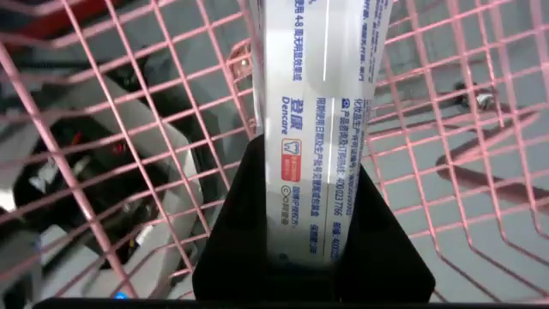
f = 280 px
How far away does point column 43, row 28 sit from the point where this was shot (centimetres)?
Approx. 77 centimetres
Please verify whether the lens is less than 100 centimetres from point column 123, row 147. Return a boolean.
True
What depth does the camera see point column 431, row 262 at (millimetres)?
Approx. 856 millimetres
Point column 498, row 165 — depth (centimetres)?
Approx. 78 centimetres
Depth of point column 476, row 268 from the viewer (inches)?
Approx. 33 inches
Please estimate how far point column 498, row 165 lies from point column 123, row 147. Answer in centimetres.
Approx. 99 centimetres
